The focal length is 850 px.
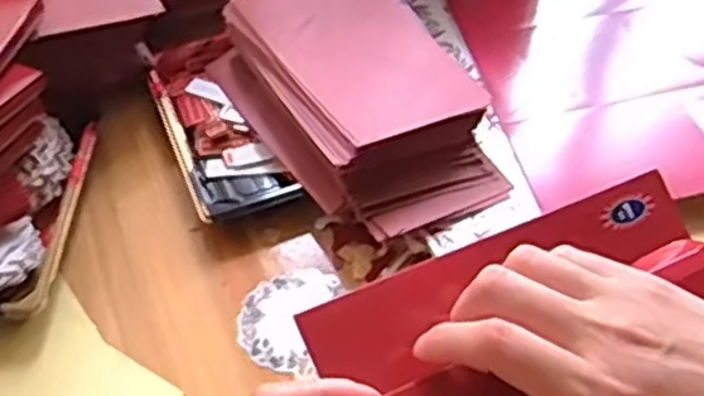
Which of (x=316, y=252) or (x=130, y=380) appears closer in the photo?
(x=130, y=380)

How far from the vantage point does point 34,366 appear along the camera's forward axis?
48.4 centimetres

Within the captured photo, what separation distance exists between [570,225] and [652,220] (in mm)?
39

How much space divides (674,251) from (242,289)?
0.252 metres

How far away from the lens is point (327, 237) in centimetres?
53.3

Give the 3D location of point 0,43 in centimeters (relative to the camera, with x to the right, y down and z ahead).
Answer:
(-19.8, -8.7, 50.4)

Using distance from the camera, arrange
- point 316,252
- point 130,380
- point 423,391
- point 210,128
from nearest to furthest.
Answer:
point 423,391 < point 130,380 < point 316,252 < point 210,128

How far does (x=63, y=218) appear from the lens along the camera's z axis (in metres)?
0.540

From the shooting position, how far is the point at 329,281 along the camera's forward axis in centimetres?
51.2

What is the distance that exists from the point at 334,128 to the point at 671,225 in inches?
7.93

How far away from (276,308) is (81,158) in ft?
0.554

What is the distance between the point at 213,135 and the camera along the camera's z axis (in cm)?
58.7

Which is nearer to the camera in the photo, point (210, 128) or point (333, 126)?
point (333, 126)

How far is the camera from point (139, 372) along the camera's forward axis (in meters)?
0.480

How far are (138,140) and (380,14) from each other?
18.3 centimetres

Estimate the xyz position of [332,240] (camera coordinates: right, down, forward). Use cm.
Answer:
(-1.2, 2.7, 53.2)

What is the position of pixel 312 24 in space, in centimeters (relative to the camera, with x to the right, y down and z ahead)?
(-2.5, -11.1, 56.2)

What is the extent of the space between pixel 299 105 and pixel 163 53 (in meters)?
0.145

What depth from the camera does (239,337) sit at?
492 mm

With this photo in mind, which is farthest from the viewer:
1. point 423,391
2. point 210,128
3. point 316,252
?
point 210,128

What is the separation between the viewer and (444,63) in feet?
1.791

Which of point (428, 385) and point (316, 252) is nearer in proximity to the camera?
point (428, 385)

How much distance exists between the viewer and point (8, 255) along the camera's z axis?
0.501 meters
